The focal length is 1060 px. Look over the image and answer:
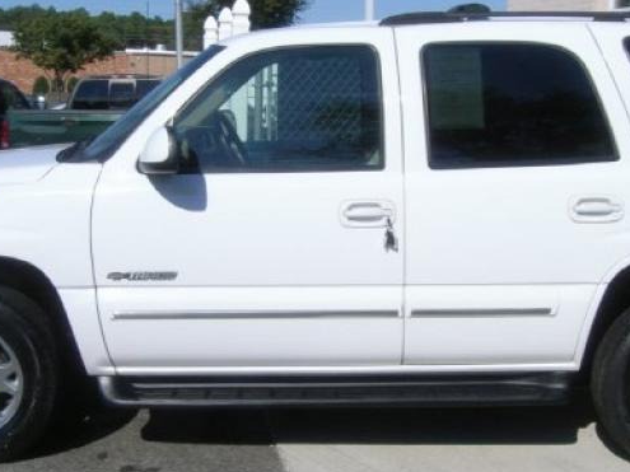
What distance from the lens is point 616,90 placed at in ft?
15.3

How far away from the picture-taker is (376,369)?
4653 millimetres

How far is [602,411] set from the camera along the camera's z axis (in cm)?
473

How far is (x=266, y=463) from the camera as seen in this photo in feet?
16.1

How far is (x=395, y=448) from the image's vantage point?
5105 mm

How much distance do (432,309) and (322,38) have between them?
1.29 meters

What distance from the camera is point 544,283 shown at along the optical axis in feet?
14.9

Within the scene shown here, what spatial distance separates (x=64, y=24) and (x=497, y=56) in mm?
49847

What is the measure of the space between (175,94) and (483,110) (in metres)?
1.34

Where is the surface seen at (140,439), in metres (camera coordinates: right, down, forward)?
(-0.85, 1.00, 5.27)

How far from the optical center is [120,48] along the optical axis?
6190 cm

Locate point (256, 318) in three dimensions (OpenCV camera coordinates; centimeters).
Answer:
(-25, 35, 455)

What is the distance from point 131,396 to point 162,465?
44 cm

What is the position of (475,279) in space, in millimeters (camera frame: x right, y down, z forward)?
(690, 186, 4535)

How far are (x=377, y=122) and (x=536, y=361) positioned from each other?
50.0 inches

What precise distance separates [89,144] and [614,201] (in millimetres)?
2398

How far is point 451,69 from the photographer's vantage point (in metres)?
4.68

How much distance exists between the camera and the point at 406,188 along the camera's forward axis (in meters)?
4.51
